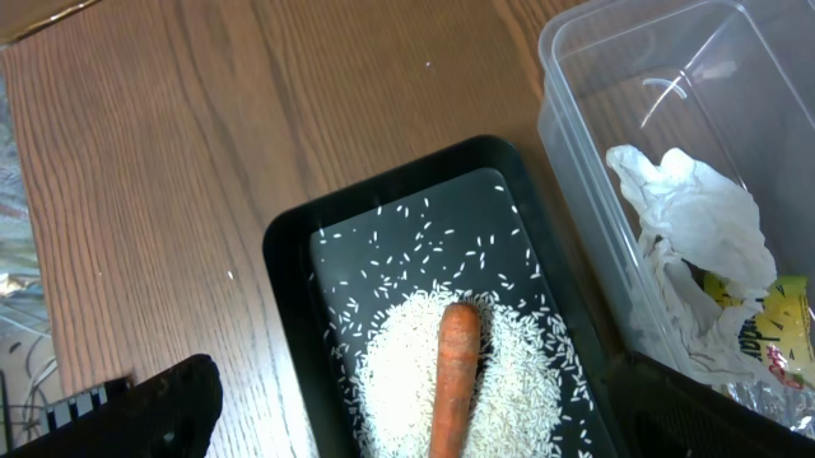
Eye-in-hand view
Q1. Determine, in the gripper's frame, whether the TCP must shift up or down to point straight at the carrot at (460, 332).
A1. down

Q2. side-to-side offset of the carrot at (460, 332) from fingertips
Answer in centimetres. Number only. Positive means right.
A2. 3.2

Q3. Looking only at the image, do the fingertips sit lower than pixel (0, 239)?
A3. Yes

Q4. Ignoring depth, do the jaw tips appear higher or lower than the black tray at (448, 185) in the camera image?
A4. Lower

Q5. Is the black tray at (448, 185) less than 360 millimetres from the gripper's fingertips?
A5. Yes

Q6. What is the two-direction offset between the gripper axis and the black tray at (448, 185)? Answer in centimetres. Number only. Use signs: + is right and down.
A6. 2.9, 3.4

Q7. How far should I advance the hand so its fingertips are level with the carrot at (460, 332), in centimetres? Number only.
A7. 13.9

